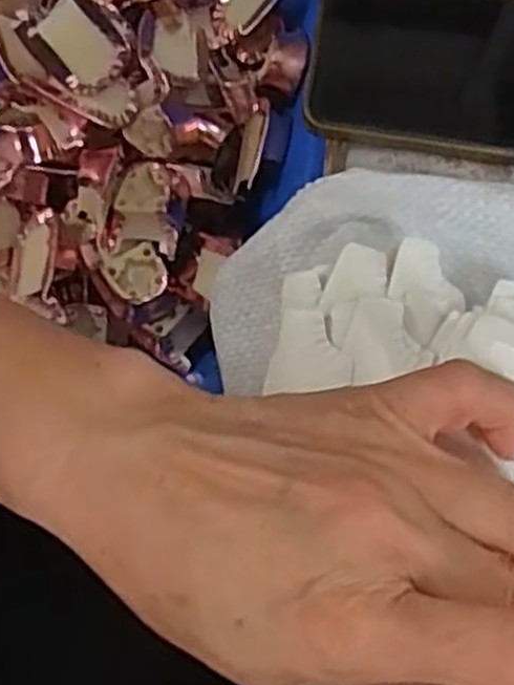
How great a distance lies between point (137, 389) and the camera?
219 mm

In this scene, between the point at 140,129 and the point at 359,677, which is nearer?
the point at 359,677

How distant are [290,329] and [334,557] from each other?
9.8 centimetres

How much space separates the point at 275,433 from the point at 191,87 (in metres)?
0.304

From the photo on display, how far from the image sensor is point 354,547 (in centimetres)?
18.4

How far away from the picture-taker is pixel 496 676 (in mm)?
171

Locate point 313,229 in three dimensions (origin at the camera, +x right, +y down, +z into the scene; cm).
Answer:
(2.1, -4.3, 30.8)

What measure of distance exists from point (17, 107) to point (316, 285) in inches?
9.63

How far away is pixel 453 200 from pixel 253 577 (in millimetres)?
172

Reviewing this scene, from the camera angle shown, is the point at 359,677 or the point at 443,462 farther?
the point at 443,462

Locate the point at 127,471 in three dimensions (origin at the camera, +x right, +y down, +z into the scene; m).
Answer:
(-0.032, 0.032, 0.208)

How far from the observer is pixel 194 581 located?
0.193m

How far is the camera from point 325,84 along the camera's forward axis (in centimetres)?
35.1

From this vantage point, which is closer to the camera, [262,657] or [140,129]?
[262,657]

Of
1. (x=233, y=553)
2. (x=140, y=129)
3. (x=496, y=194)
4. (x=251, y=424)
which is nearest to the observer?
(x=233, y=553)

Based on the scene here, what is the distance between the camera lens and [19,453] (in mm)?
214

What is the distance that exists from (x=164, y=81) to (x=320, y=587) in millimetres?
325

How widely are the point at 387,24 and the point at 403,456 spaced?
212mm

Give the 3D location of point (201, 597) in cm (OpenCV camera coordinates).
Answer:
(-1.2, 5.8, 19.2)

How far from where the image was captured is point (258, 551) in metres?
0.189

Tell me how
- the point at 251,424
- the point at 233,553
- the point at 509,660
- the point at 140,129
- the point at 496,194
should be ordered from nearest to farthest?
the point at 509,660 → the point at 233,553 → the point at 251,424 → the point at 496,194 → the point at 140,129

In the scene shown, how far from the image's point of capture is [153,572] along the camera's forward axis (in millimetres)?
199

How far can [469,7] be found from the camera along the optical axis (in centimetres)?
32.9
